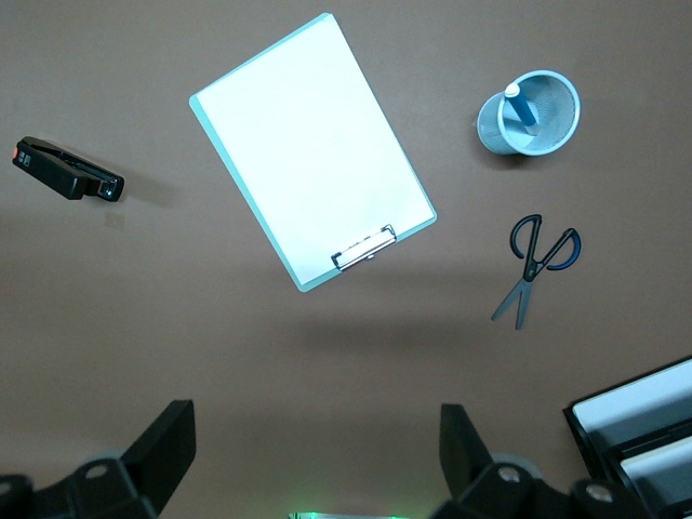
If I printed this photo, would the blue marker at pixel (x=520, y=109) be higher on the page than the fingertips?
yes

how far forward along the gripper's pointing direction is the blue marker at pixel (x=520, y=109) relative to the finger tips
335 millimeters

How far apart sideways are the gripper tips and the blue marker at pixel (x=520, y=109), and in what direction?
right by 211 millimeters

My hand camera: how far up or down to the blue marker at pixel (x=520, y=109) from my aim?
up by 196 millimeters

